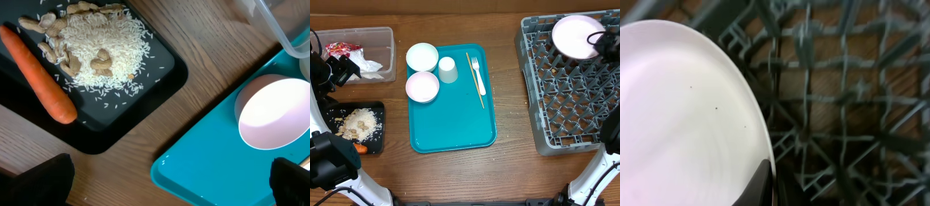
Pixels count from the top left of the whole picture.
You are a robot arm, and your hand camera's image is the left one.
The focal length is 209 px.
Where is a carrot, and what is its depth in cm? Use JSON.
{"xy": [36, 72], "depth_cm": 24.5}
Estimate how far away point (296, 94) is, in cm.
31.1
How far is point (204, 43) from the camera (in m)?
0.278
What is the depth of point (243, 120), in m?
0.330
